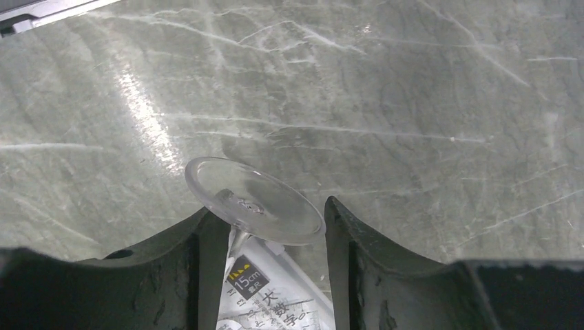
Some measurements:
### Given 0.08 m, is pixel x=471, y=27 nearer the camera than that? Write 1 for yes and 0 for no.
0

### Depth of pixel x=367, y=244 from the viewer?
Roughly 8.8 cm from the viewpoint.

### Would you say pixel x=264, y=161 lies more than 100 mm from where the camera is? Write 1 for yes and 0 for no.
1

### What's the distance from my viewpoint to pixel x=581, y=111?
18.2 cm from the camera.

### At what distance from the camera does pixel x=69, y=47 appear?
Close to 14.8 cm.

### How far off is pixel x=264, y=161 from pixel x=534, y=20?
That's roughly 17.3 cm.

